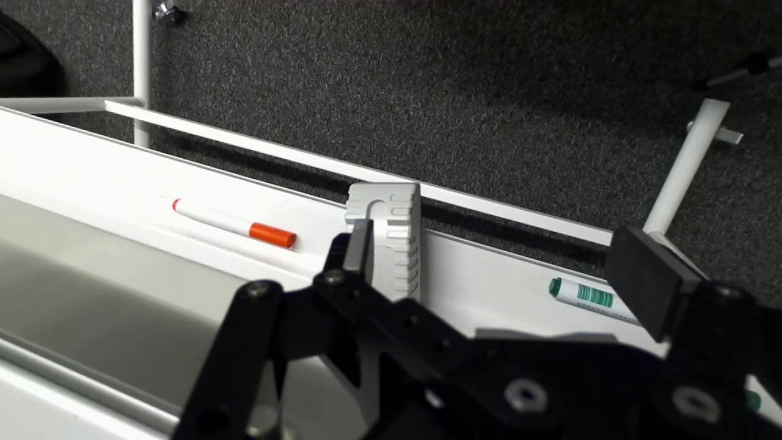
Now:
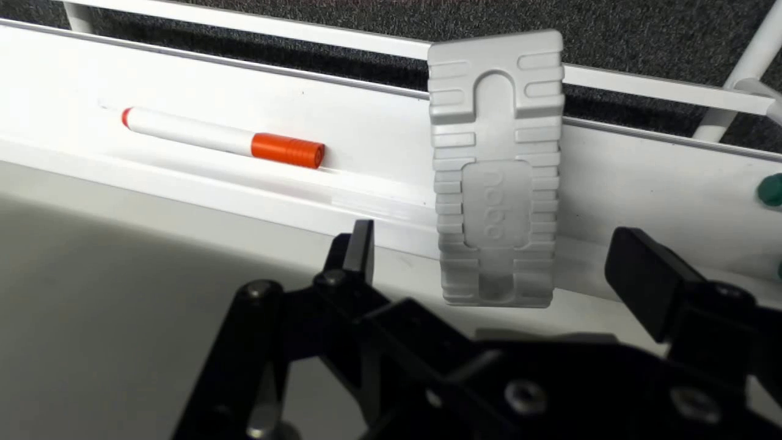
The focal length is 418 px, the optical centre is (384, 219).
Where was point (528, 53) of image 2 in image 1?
[396, 193]
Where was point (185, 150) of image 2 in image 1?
[207, 228]
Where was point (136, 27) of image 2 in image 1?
[184, 141]
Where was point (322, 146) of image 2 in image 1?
[294, 235]
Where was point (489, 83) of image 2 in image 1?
[376, 205]
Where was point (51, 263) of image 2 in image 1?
[70, 315]
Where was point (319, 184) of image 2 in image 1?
[288, 258]
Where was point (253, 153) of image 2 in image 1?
[249, 234]
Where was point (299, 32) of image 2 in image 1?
[308, 159]
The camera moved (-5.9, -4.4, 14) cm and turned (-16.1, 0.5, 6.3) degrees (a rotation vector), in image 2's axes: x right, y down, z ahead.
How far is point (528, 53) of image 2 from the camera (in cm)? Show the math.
Same point in image 1: (396, 193)
Lens distortion: small
With the camera's turn undone = (396, 193) rotated by (16.1, -0.5, -6.3) degrees = (383, 69)
Disparity in x = 383 - 528 = -145 px
Pixels from centre = 383 - 384 = -1 px
Depth = (focal length × move right - pixels from centre × move ahead) / disparity = (418 × (-5.9) - (-1) × 14) / (-145) = (-2466.2 - (-14)) / (-145) = -2452.2 / (-145) = 16.9 cm
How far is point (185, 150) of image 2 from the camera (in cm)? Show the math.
Same point in image 1: (207, 228)
Lens distortion: small
With the camera's turn undone = (207, 228) rotated by (16.1, -0.5, -6.3) degrees = (193, 129)
Disparity in y = 129 - 150 = -21 px
Pixels from centre = 129 - 219 = -90 px
Depth = (focal length × move down - pixels from centre × move ahead) / disparity = (418 × (-4.4) - (-90) × 14) / (-21) = (-1839.2 - (-1260)) / (-21) = -579.2 / (-21) = 27.6 cm
